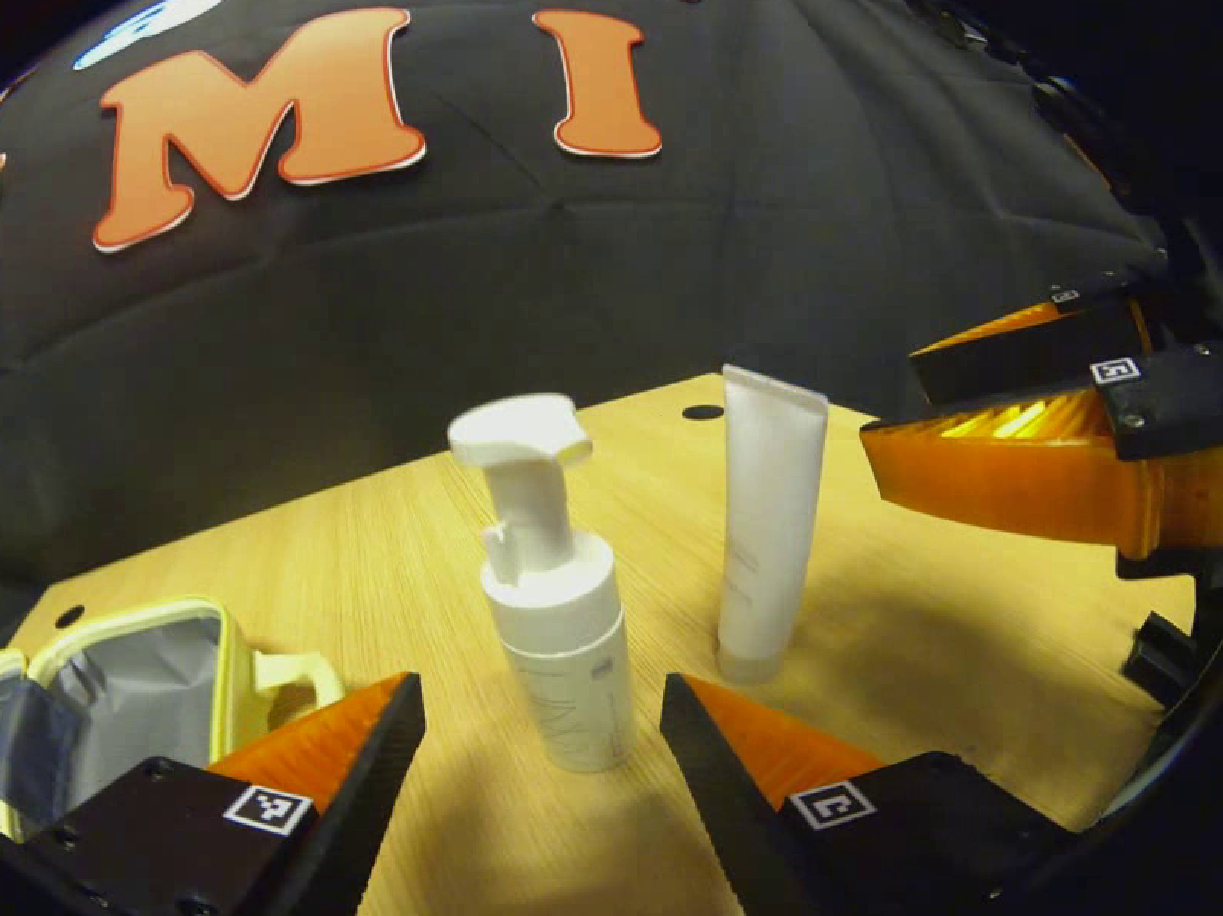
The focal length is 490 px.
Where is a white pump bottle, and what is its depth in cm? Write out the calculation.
Pixel: (555, 599)
Opposite edges: (489, 600), (615, 570)
Size in pixels = sqrt((615 - 489)**2 + (600 - 570)**2) = 130 px
Physical size ~ 4.1 cm
Distance = focal length * physical size / size in pixels = 490 * 4.1 / 130 = 15.5 cm
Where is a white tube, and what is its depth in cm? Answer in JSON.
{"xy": [769, 523], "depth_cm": 18.7}
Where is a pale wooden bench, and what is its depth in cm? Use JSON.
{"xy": [937, 645], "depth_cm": 22.8}
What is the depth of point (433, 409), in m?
0.603
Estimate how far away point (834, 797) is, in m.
0.061
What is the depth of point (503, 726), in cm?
25.4
